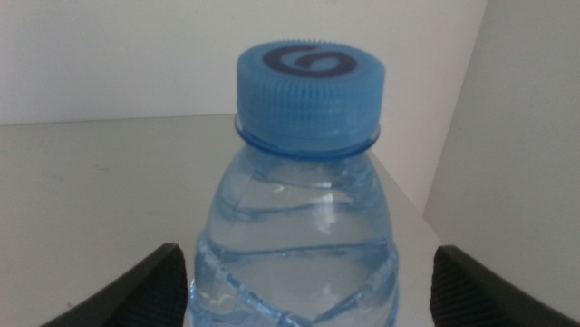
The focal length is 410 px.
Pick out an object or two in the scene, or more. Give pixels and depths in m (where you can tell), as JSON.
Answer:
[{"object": "small water bottle", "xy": [304, 228]}, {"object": "blue cap", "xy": [308, 91], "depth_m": 0.399}]

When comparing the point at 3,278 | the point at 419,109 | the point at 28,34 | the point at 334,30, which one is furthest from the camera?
the point at 419,109

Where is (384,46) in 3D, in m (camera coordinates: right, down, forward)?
(0.101, -0.123, 0.439)

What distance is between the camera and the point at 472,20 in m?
0.45

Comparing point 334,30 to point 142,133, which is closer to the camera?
point 142,133

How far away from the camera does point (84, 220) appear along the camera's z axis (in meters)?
0.28

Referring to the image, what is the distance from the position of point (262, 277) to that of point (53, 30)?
0.932 feet

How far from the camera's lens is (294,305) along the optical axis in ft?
0.77

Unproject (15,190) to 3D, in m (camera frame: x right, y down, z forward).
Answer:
(-0.195, 0.020, 0.293)

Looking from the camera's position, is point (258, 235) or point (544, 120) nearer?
point (258, 235)

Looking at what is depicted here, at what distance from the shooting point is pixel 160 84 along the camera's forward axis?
1.336 ft

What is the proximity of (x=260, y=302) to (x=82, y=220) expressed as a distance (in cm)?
13.4

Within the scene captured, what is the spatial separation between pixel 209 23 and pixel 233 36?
0.03m

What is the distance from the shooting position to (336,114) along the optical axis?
1.353 feet

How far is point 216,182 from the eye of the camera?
0.33 meters

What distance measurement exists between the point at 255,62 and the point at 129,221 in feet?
0.66

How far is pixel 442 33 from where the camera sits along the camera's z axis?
44.9 centimetres

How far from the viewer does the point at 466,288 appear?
3.82 inches
